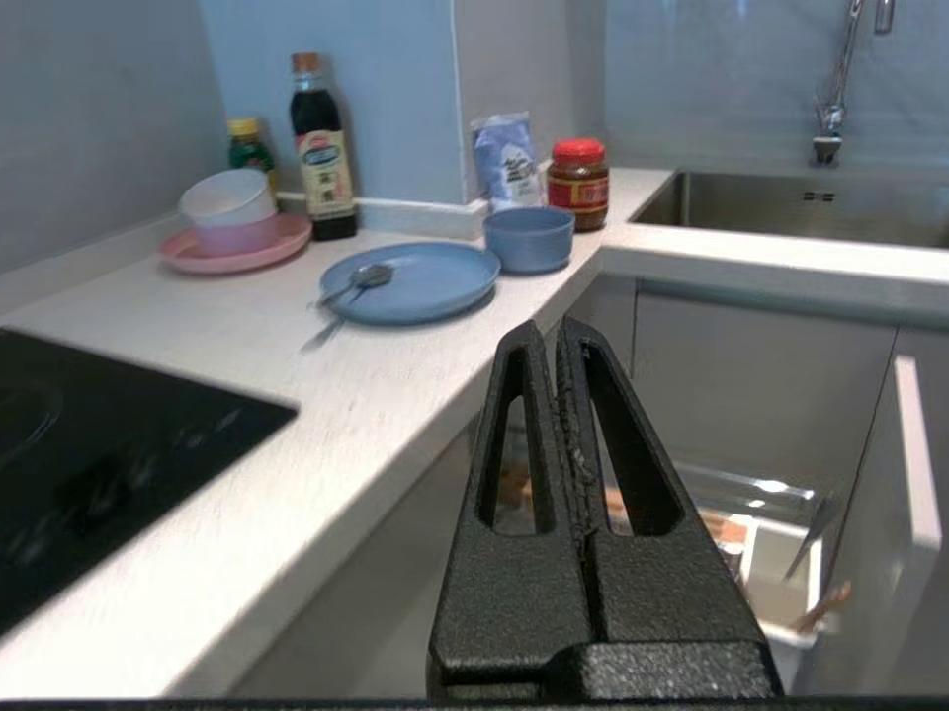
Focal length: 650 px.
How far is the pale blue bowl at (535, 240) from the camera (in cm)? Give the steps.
Real span ~ 10.2 cm
Edge pixels: (486, 240), (571, 240)
Span in pixels = 571 - 486 = 85 px
Depth = focal length * real span / span in pixels = 650 * 10.2 / 85 = 78.0 cm
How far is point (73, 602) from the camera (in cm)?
35.9
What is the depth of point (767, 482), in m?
0.925
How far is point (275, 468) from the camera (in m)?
0.462
